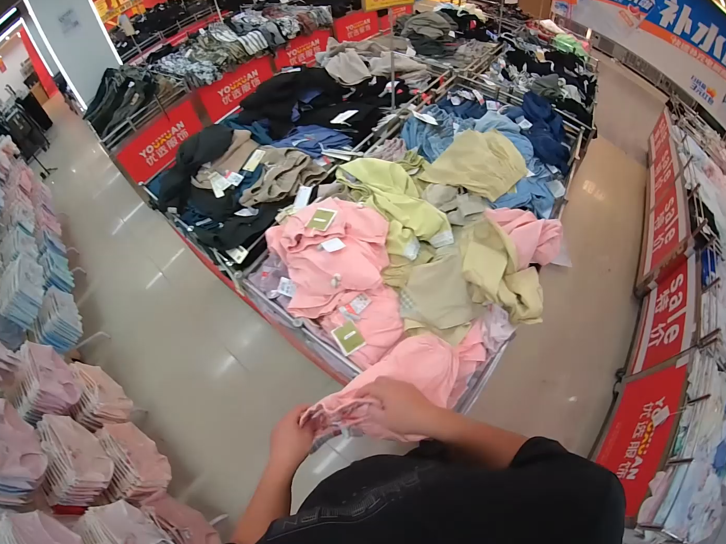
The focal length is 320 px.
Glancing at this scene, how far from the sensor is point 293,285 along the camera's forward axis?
32.86 inches

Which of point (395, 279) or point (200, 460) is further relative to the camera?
point (200, 460)

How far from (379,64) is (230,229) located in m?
1.146

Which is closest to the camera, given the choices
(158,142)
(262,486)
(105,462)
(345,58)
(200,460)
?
(262,486)

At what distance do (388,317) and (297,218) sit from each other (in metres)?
0.355

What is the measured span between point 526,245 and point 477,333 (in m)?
0.277

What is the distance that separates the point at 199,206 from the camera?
3.346ft

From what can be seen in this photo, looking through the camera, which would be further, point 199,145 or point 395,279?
point 199,145

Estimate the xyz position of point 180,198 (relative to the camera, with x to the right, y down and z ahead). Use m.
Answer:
(-0.645, -0.264, 0.988)

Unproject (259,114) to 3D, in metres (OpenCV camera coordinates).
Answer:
(-0.447, -0.697, 1.237)

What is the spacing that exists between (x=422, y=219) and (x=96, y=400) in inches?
60.77

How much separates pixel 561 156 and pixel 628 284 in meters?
1.347

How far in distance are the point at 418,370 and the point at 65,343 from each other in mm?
1875

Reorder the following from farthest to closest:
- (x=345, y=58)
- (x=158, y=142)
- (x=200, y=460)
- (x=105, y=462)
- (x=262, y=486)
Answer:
(x=158, y=142), (x=200, y=460), (x=345, y=58), (x=105, y=462), (x=262, y=486)

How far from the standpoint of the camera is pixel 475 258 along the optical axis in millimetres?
809

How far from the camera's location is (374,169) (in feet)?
3.323

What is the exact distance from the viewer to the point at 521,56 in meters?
1.666

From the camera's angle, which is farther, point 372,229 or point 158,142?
point 158,142

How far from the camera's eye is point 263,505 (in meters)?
0.395

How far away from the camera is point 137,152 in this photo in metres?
1.750

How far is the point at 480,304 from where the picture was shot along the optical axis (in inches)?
32.52

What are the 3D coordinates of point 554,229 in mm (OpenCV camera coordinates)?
(540, -117, 775)

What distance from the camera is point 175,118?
183.8cm
